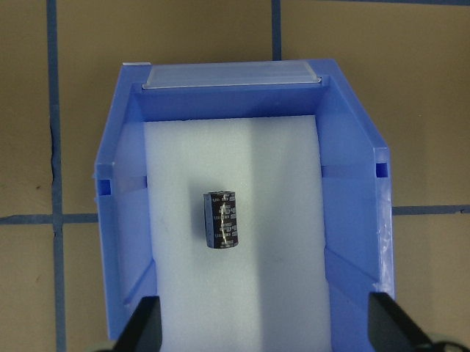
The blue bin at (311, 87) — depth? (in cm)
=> Its depth is about 31.2 centimetres.
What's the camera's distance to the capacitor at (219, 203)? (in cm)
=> Roughly 31.5 centimetres.
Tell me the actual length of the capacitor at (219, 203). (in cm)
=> Roughly 5.3 centimetres.
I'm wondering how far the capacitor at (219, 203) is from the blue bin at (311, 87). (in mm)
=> Roughly 137 millimetres.
